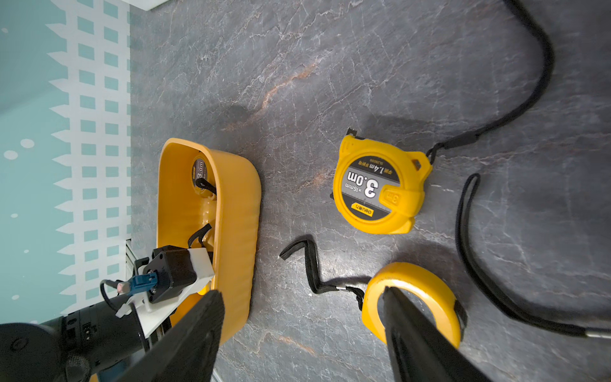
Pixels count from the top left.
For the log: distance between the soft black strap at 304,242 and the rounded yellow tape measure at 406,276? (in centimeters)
Approximately 10.2 centimeters
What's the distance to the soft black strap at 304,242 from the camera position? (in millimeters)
Approximately 218 millimeters
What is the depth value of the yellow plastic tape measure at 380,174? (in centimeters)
Approximately 14.1 centimeters
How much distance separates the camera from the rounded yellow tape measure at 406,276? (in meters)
Approximately 0.139 meters
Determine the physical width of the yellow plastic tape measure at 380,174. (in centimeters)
Approximately 6.0 centimeters
